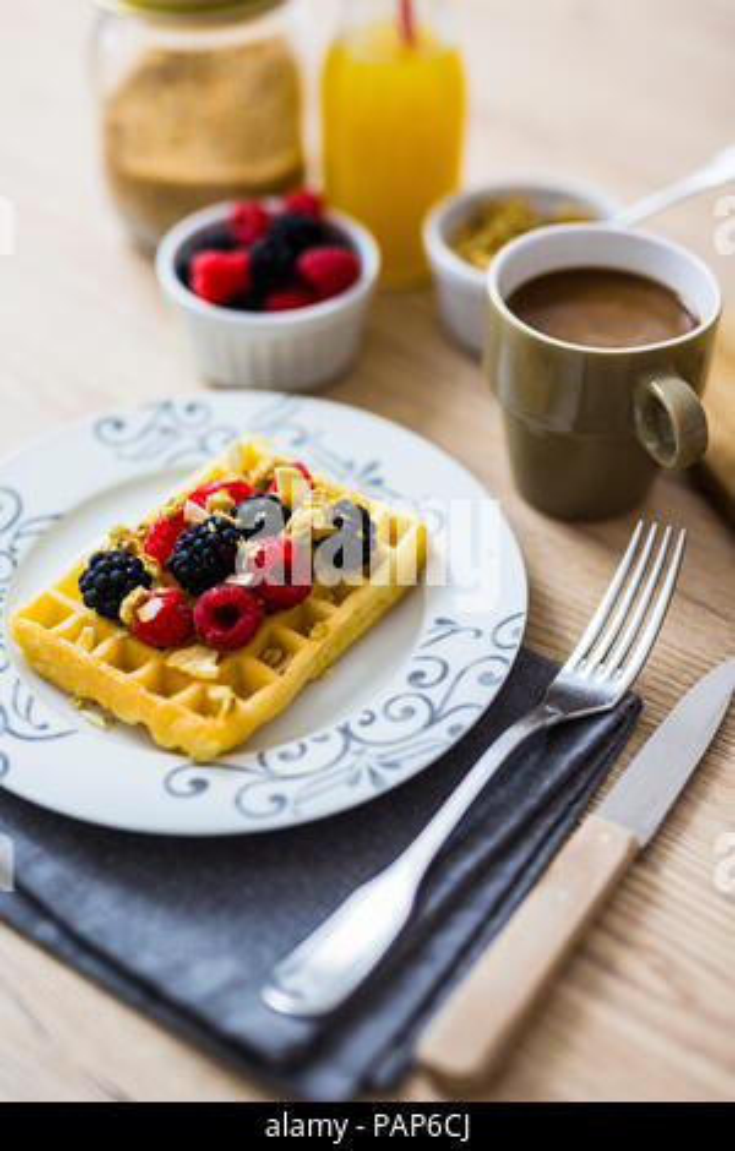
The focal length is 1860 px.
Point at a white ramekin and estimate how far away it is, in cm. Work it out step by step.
Pixel: (268, 334)
Edges: (165, 292), (361, 336)
Size in the image = √((361 − 165)² + (336 − 292)²) = 201 px
Actual size ≈ 7.1 cm
Depth = focal length × actual size / size in the image = 1860 × 7.1 / 201 = 65.7 cm
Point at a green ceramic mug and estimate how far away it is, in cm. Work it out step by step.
Pixel: (599, 388)
Edges: (591, 517), (606, 226)
Size in the image = √((606 − 591)² + (517 − 226)²) = 291 px
Actual size ≈ 9.1 cm
Depth = focal length × actual size / size in the image = 1860 × 9.1 / 291 = 58.2 cm
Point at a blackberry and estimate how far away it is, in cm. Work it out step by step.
Pixel: (204, 554)
Edges: (182, 586), (231, 520)
Size in the image = √((231 − 182)² + (586 − 520)²) = 82 px
Actual size ≈ 2.4 cm
Depth = focal length × actual size / size in the image = 1860 × 2.4 / 82 = 54.4 cm
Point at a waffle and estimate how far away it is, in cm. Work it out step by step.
Pixel: (197, 674)
Edges: (64, 689), (422, 562)
Size in the image = √((422 − 64)² + (689 − 562)²) = 380 px
Actual size ≈ 11.0 cm
Depth = focal length × actual size / size in the image = 1860 × 11.0 / 380 = 53.8 cm
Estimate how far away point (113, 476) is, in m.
0.61
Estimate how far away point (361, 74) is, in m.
0.68
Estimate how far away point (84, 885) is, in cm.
49.9
